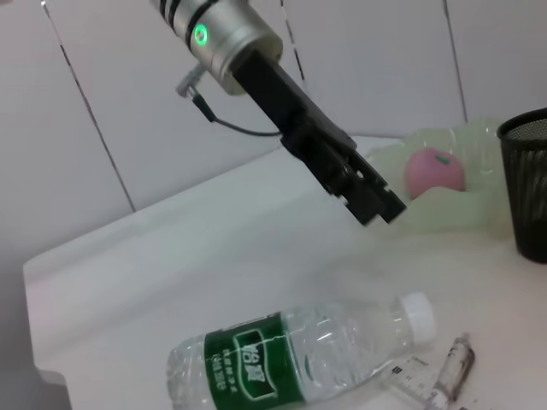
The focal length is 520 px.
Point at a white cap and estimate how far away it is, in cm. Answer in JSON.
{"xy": [416, 305], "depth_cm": 34.1}
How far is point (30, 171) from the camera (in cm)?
87.4
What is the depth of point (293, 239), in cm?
60.8
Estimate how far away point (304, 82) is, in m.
1.046
